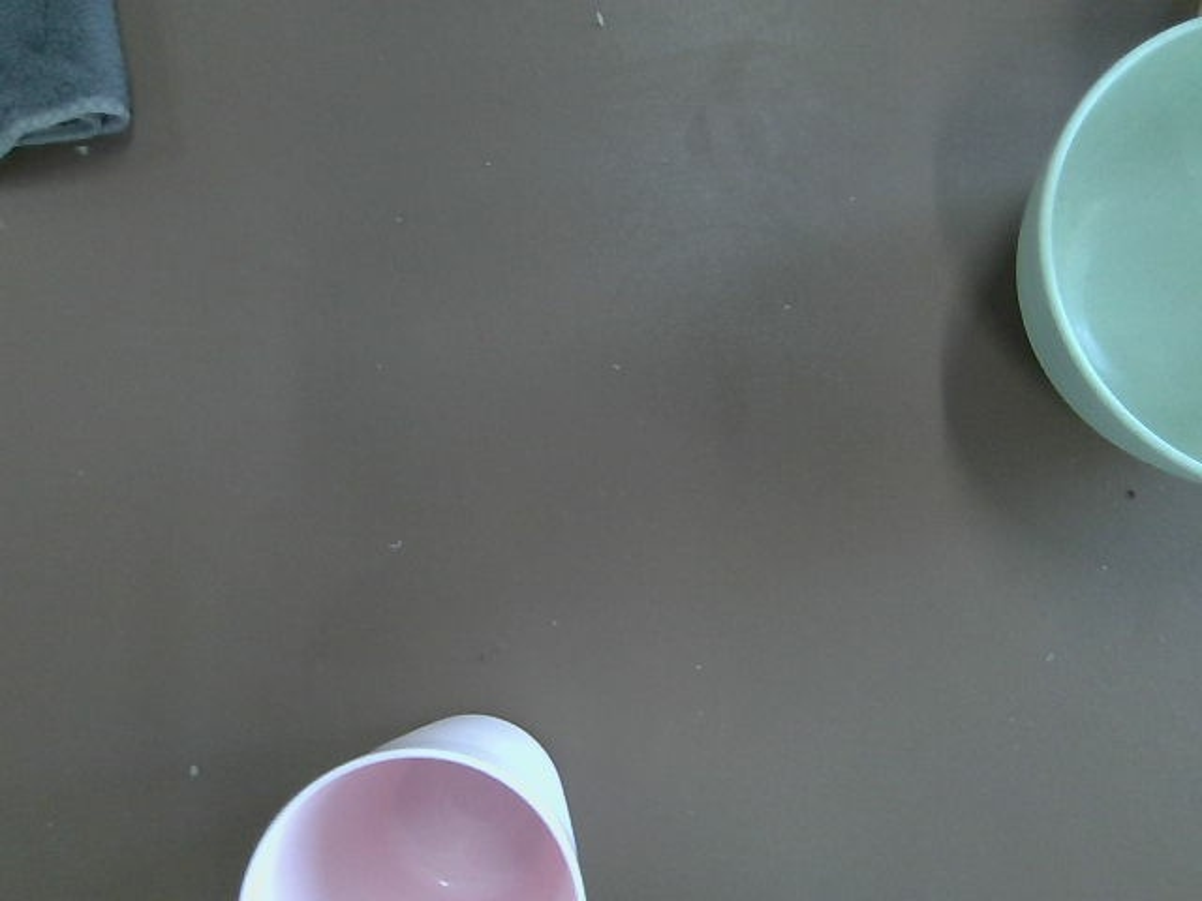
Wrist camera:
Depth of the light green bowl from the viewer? 11.1 inches.
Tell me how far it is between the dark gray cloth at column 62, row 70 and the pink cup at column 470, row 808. 10.6 inches.
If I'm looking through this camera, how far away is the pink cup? 10.6 inches.
